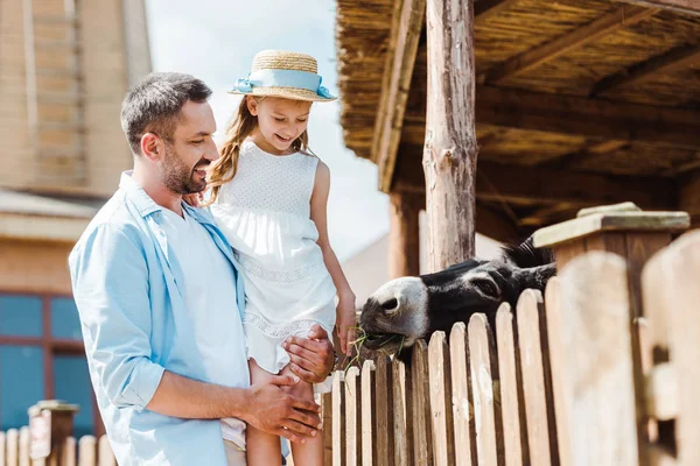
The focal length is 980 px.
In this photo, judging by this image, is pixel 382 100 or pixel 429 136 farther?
pixel 382 100

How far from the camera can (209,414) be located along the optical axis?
8.89 ft

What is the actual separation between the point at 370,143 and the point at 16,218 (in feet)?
18.5

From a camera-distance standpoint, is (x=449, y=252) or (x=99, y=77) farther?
(x=99, y=77)

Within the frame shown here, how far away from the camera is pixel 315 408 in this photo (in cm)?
295

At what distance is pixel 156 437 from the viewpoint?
2678 mm

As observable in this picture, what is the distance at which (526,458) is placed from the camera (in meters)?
2.61

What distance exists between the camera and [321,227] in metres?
3.41

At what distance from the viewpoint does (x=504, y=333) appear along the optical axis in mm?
2711

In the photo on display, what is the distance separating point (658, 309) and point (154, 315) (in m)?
1.42

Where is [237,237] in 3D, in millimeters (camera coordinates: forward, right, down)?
(3186, -365, 13)

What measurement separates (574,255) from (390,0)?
3452mm

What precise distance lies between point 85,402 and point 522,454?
32.2 feet

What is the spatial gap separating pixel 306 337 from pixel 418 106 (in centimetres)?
400

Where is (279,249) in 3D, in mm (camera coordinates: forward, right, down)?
(3129, -225, 54)

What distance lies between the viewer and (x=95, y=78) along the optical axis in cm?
1251

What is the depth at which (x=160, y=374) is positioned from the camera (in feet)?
8.59

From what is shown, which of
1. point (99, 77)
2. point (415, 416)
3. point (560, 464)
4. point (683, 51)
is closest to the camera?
point (560, 464)

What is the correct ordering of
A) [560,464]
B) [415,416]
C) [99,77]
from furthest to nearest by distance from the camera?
[99,77] > [415,416] > [560,464]

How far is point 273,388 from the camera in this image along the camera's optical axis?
283 cm

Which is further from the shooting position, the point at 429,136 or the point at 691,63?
the point at 691,63

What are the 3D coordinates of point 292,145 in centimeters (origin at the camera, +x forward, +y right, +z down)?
(349, -21, -31)

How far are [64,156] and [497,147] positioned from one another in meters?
6.30
